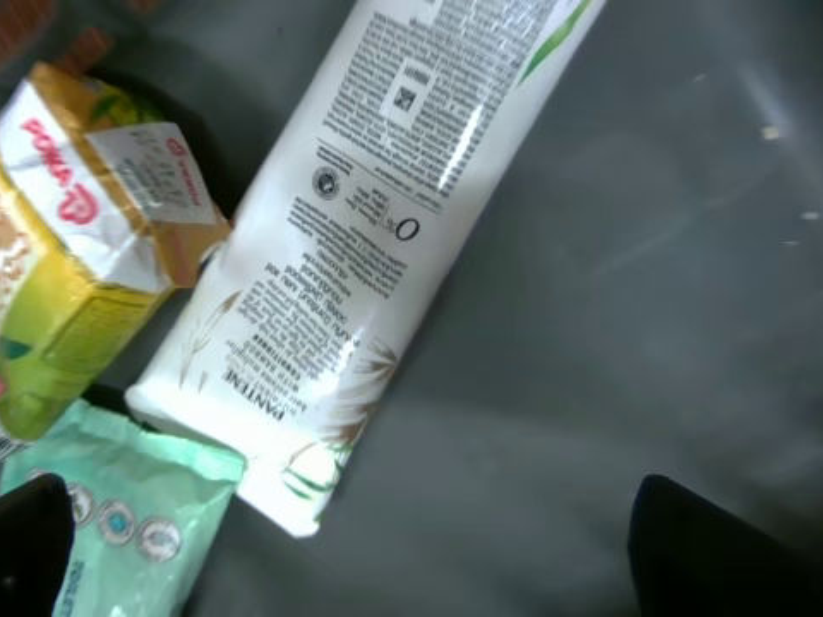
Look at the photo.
To approach the teal packet at column 151, row 480 from its side facing away from the gripper, should you come in from the right or left, in the camera's view?
left
With a left-right mirroring error, which side of the gripper would the teal packet at column 151, row 480 show up on in the camera image, right or left?
right
To make the centring error on the white tube worse, should the camera be rotated left or right?
right
